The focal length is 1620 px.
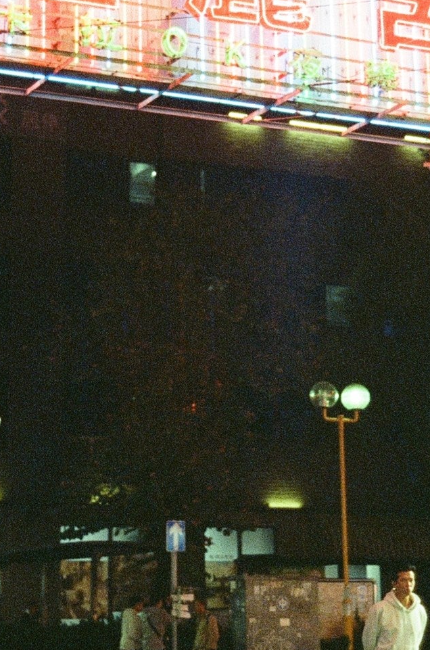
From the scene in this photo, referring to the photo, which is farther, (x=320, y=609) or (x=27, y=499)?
(x=27, y=499)

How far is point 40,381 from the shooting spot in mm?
48166

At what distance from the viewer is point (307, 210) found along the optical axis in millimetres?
49562

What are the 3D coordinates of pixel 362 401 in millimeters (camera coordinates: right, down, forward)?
(2248, 1153, 24941)

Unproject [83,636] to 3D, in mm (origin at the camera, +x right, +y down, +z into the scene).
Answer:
(-2378, 5604, 29966)

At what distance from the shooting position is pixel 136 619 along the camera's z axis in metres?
24.1

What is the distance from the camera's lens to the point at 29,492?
4738 cm

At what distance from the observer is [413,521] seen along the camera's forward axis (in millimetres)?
45906

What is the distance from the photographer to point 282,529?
4746cm

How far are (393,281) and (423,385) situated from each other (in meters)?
2.66

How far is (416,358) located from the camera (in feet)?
129

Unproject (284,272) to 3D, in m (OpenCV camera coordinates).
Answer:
(1.85, -1.38, 43.10)

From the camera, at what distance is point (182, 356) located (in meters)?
35.7

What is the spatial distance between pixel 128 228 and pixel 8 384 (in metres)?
11.8

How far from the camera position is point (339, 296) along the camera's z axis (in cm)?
5231

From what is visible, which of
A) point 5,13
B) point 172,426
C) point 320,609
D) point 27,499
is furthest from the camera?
point 27,499

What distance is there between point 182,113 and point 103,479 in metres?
18.9

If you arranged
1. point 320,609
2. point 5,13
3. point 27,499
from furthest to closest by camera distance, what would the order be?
point 27,499 → point 320,609 → point 5,13

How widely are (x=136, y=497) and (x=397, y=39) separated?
17.2m

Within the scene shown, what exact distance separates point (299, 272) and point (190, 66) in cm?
3057

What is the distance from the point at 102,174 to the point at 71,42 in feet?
103

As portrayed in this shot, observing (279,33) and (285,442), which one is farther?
(285,442)

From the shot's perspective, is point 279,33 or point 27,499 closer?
point 279,33
